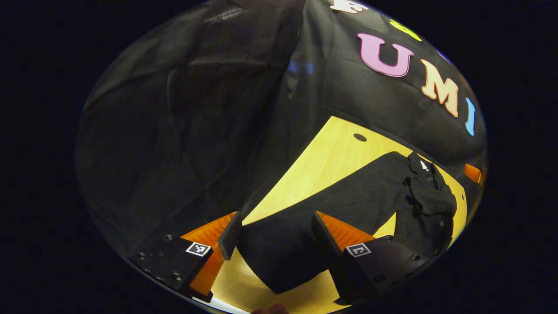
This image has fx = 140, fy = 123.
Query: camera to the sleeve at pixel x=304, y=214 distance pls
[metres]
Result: 0.189 m.
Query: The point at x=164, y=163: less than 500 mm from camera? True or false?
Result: True.
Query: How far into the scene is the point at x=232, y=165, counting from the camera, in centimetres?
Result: 50.1 cm.
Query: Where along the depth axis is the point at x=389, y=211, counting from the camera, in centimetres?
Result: 18.5 cm.
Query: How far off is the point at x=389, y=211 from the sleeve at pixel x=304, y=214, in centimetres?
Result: 17.9 cm.
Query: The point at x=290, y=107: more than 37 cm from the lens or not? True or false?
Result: True.
